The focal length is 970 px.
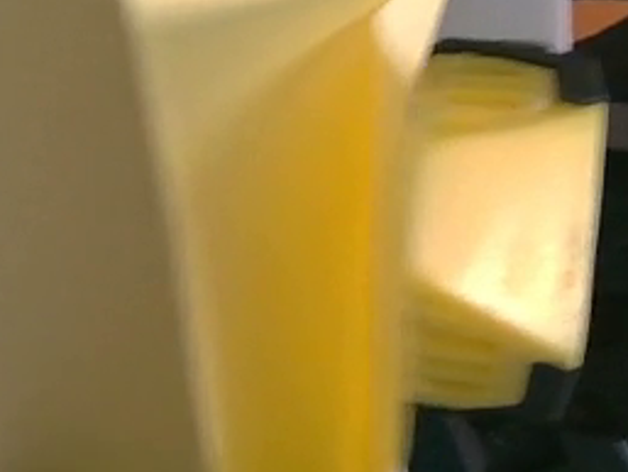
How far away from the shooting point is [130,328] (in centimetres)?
8.6

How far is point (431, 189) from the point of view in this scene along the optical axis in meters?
0.113

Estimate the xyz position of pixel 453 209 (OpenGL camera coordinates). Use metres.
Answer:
(0.016, 0.003, -0.115)

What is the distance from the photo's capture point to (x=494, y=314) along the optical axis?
0.121m

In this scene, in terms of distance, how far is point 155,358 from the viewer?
0.086 m

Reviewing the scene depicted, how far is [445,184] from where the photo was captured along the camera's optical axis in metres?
0.114

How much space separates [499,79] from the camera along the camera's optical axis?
0.143 m

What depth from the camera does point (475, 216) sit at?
117mm

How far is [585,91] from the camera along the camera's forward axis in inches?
5.40

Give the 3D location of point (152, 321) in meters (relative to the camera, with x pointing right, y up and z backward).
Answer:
(-0.014, -0.007, -0.084)

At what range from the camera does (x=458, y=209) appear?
11.6cm

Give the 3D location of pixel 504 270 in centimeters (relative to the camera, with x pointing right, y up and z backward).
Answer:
(2.3, -0.4, -12.1)
